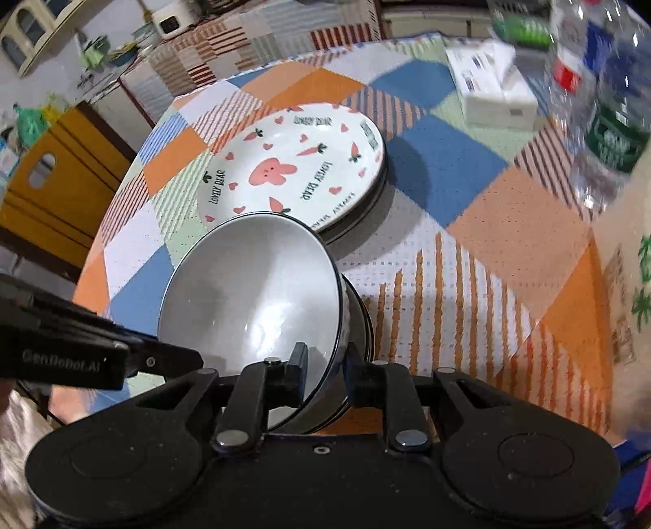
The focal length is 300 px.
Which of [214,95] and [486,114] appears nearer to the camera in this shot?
[486,114]

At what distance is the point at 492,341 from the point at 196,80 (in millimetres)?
1623

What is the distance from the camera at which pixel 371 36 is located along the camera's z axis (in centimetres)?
93.0

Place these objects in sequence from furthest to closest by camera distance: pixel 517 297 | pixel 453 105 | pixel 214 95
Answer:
pixel 214 95
pixel 453 105
pixel 517 297

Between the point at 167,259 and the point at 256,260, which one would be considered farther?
the point at 167,259

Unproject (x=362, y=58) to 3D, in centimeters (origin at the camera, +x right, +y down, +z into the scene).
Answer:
(7.4, -39.3, 42.4)

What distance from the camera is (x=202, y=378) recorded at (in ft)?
0.275

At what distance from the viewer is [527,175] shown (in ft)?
0.820

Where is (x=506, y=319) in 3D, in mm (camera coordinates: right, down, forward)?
(148, 29, 209)

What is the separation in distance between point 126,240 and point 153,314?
167 mm

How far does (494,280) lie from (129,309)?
0.410 meters

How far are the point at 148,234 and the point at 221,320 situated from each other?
29.9 centimetres

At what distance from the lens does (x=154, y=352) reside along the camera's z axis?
0.439 feet

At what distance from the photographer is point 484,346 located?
20.6cm

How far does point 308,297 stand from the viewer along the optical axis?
15.3cm

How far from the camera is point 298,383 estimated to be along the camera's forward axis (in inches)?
3.98

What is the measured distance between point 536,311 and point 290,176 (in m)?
0.269

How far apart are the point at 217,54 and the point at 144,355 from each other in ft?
4.849

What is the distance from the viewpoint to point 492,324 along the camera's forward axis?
0.211 m

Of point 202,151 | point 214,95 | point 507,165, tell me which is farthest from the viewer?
point 214,95

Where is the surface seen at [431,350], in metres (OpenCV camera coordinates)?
(0.085, 0.052, 0.219)

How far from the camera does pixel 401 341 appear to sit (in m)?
0.229

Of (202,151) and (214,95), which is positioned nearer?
(202,151)
